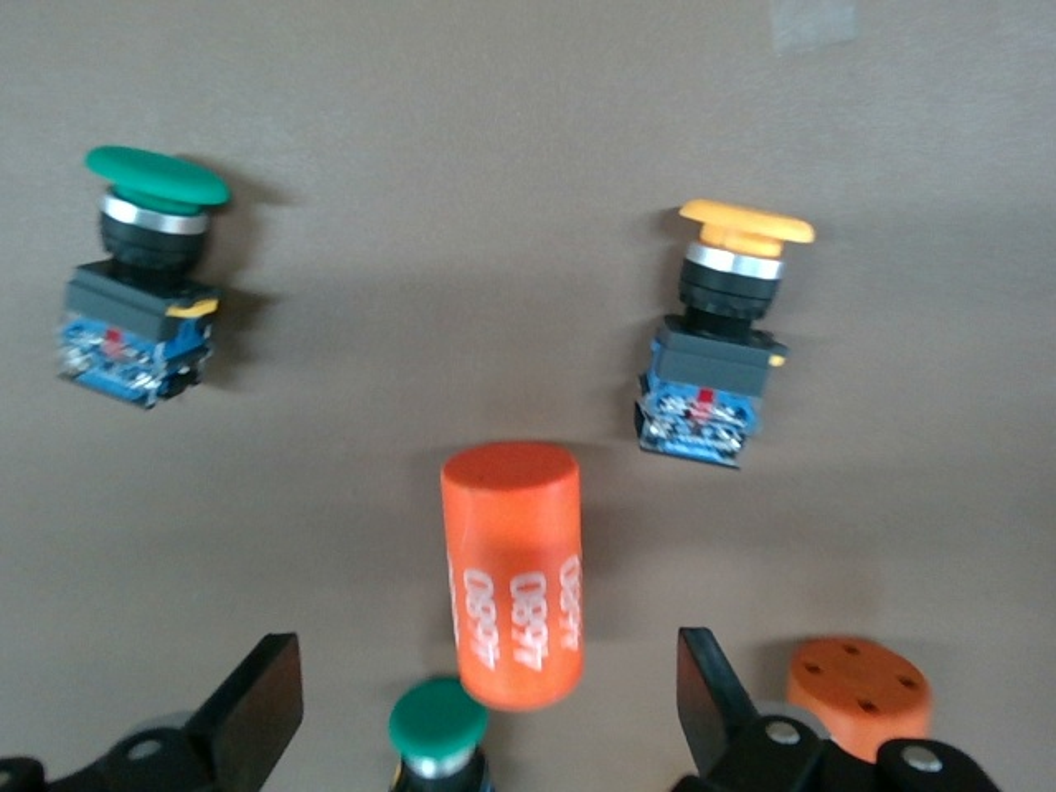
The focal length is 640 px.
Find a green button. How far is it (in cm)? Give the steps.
Pixel: (434, 725)
Edge pixels: (406, 693), (462, 752)
Size in pixels = sqrt((462 - 406)^2 + (752 - 693)^2) = 81 px
Actual size ≈ 3.3 cm
Distance = focal length * actual size / size in pixels = 640 * 3.3 / 81 = 26.1 cm
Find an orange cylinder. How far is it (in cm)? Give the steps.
Pixel: (512, 494)
Edge pixels: (507, 443), (527, 708)
Size in pixels = sqrt((527 - 507)^2 + (708 - 443)^2) = 266 px
Actual size ≈ 9.0 cm
Distance = focal length * actual size / size in pixels = 640 * 9.0 / 266 = 21.7 cm
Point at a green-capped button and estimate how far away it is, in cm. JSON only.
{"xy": [159, 182], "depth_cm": 19.2}
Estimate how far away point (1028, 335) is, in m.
0.207
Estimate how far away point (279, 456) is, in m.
0.245
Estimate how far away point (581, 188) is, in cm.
20.8
